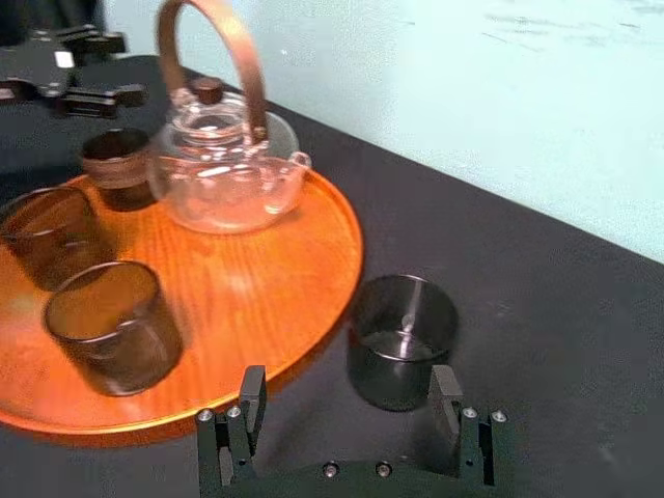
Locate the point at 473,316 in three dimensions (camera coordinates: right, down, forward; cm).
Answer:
(10.4, 4.6, 30.6)

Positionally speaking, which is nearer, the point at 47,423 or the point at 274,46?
the point at 47,423

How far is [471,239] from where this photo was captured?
37.2 cm

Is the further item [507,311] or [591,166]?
[591,166]

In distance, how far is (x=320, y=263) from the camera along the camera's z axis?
0.349 m

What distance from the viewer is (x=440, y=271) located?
342 mm

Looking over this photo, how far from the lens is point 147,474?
0.744 feet

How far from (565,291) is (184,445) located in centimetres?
29.7

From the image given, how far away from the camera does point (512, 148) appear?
0.396 m

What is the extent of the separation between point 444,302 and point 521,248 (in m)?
0.145

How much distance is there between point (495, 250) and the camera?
35.9cm

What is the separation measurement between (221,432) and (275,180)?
0.235 meters

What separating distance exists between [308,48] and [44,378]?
457 millimetres

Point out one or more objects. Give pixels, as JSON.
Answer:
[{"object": "glass", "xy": [399, 340]}]

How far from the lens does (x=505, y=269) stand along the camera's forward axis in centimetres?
34.3

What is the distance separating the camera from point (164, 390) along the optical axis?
10.34 inches

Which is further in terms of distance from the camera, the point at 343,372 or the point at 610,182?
the point at 610,182

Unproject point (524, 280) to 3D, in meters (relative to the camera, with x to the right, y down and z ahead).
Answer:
(0.155, 0.021, 0.332)
